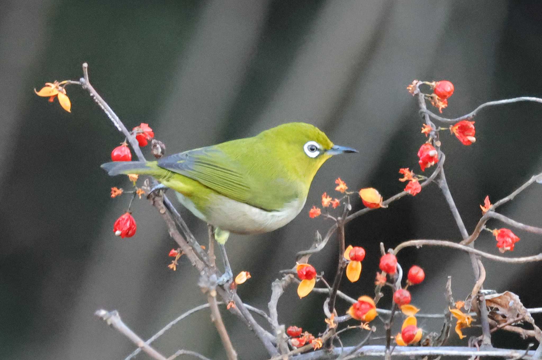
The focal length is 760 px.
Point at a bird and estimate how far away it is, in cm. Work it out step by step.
Pixel: (244, 176)
Opposite edges: (110, 174), (355, 150)
Span in the image = √((355 - 110)² + (174 - 150)²) = 246 px
Real span ≈ 11.0 cm
Depth = focal length × real span / span in the image = 760 × 11.0 / 246 = 34.0 cm
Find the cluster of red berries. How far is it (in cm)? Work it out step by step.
Pixel: (125, 155)
Opposite edges: (121, 237), (139, 124)
Span in the image = √((139 - 121)² + (237 - 124)²) = 114 px
Real span ≈ 4.4 cm
Depth = focal length × real span / span in the image = 760 × 4.4 / 114 = 29.3 cm
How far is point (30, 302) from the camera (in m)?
0.41
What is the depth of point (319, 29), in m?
0.41
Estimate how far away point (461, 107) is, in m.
0.41
